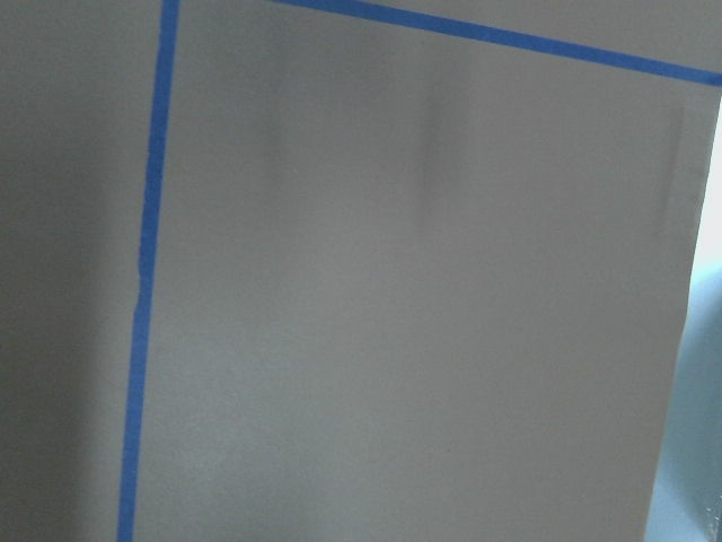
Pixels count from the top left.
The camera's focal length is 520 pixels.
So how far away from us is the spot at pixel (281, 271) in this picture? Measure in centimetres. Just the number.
34.2
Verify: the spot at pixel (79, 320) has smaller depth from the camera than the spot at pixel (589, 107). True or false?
True
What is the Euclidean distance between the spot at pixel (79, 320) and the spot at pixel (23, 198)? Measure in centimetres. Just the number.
7.8
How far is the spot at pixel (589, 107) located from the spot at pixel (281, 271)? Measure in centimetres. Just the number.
25.0
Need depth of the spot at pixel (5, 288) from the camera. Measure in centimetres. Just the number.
30.6
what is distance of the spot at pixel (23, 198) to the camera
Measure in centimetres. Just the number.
30.3
